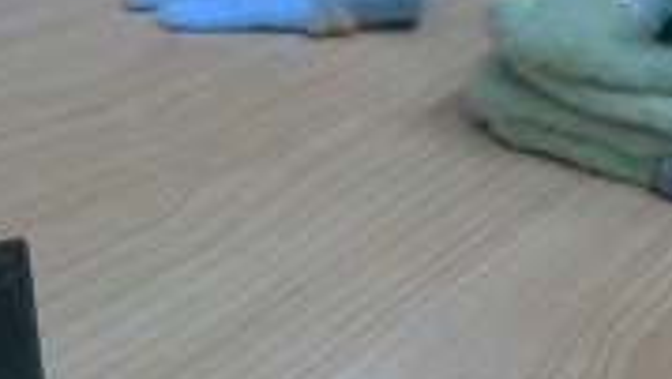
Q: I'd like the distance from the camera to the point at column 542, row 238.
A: 21.7cm
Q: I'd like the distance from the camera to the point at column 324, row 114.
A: 27.4cm
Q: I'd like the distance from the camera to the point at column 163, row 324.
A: 18.7cm
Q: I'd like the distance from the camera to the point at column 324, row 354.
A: 18.0cm
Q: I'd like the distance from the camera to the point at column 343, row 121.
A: 27.1cm
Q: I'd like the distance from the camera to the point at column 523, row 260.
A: 20.9cm
